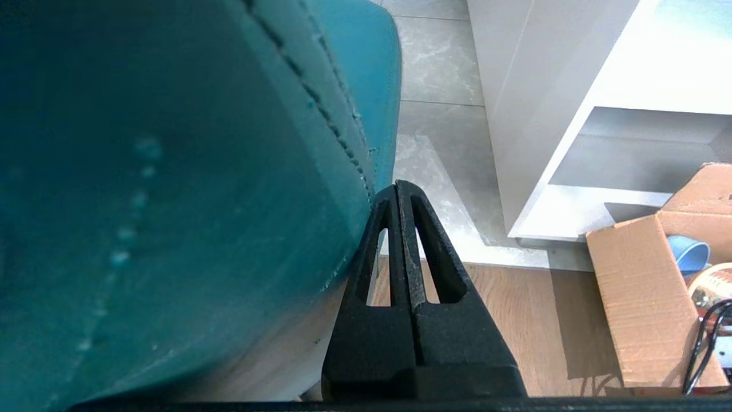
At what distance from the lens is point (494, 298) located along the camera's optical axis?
81.3 cm

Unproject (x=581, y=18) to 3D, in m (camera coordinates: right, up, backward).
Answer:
(0.338, 0.299, -0.578)

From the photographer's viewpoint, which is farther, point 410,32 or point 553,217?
point 410,32

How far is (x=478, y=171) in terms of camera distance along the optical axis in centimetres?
104.2

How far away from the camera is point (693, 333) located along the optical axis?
1.823ft

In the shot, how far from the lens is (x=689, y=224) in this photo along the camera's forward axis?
0.67m

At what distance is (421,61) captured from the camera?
1363 mm

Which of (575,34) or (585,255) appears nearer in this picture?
(575,34)

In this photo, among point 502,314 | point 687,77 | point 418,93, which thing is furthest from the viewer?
point 418,93

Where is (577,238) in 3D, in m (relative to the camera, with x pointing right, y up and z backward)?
(0.448, -0.066, -0.786)

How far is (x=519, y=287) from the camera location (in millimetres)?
832

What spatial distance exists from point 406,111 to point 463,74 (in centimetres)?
31.1

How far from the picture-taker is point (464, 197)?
0.98m

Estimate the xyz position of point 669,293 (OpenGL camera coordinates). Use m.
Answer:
(0.498, -0.143, -0.604)

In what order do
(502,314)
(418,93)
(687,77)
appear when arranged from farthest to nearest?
(418,93), (502,314), (687,77)

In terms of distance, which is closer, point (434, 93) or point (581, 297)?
point (581, 297)

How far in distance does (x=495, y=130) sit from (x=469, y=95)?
24.3 cm

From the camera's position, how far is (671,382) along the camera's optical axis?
543mm

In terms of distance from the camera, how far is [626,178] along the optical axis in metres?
0.90

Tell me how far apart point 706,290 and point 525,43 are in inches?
24.24

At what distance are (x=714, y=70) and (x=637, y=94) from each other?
0.16 m

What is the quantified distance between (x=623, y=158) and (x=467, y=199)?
0.41 metres

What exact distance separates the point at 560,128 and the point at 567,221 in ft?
0.91
